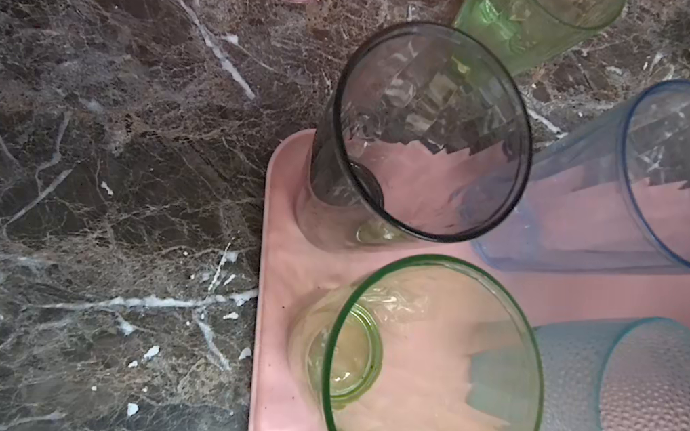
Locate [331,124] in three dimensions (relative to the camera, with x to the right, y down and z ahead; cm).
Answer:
(-0.6, -3.1, 16.8)

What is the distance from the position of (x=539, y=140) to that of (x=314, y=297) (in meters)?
0.218

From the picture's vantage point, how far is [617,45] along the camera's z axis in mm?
419

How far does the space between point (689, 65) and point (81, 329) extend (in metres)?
0.535

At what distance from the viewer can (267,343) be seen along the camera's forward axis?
0.280 m

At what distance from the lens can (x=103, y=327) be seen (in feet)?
0.842

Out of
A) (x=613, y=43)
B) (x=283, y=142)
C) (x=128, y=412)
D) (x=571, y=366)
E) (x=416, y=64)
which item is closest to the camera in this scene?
(x=416, y=64)

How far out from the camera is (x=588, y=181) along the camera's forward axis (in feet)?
0.721

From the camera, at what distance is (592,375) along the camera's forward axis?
0.697 feet

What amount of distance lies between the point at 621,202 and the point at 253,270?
19.9 cm

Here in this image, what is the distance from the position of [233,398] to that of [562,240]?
20.4 centimetres

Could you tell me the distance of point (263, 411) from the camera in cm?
27.3

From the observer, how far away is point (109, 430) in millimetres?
248

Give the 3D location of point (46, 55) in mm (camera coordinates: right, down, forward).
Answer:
(-186, -92, 273)

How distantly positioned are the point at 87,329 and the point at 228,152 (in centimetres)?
13.0

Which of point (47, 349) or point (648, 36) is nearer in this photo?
point (47, 349)

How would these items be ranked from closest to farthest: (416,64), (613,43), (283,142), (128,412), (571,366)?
1. (416,64)
2. (571,366)
3. (128,412)
4. (283,142)
5. (613,43)

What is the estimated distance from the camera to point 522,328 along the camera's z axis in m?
0.173

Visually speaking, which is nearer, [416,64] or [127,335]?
[416,64]

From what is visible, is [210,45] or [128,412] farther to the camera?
[210,45]

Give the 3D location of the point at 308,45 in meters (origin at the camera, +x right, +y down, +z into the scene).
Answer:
(-0.028, -0.114, 0.329)

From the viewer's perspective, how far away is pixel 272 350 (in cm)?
28.0

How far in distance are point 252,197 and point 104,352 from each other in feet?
0.402
